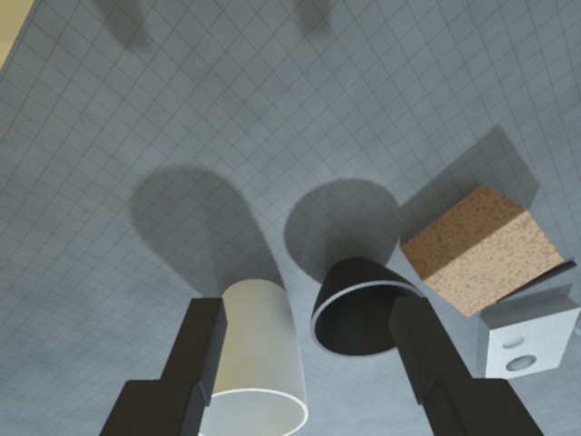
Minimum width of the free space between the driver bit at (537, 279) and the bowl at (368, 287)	13 centimetres
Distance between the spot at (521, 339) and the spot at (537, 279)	9 centimetres
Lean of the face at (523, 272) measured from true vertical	90°
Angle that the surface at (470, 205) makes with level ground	90°
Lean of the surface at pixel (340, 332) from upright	22°
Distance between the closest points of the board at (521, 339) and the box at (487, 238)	9 centimetres
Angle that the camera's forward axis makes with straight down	32°
